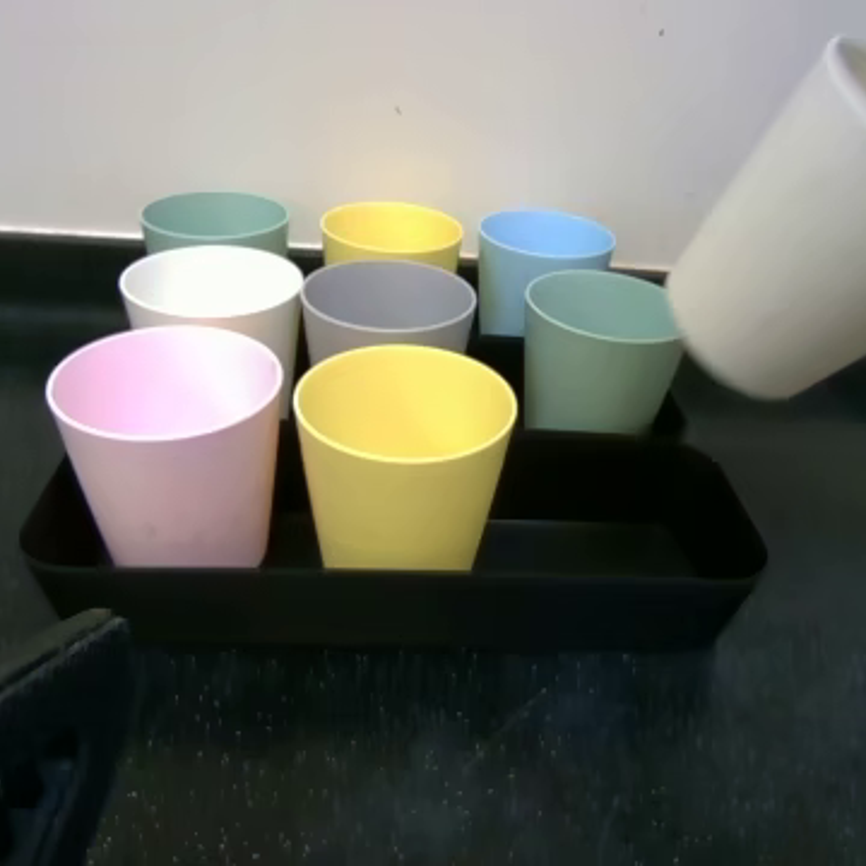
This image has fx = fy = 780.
Q: Before I do anything, I need to know how wide the yellow cup at [402, 407] is.
A: 6.2 centimetres
